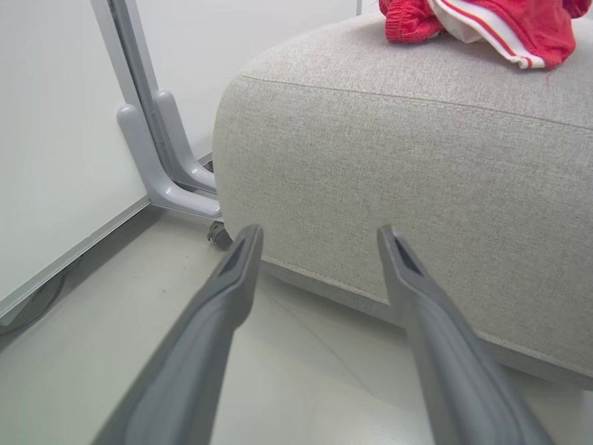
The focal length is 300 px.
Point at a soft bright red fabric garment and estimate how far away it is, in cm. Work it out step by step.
Pixel: (524, 26)
Edges: (386, 33), (572, 33)
Size in pixels = 572 - 386 = 186 px
Real size: about 15.2 cm
Depth = focal length * real size / size in pixels = 300 * 15.2 / 186 = 24.5 cm
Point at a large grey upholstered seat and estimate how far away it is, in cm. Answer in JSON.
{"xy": [541, 173], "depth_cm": 21.7}
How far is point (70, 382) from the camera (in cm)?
38.0
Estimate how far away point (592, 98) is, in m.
0.21
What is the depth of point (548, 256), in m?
0.23
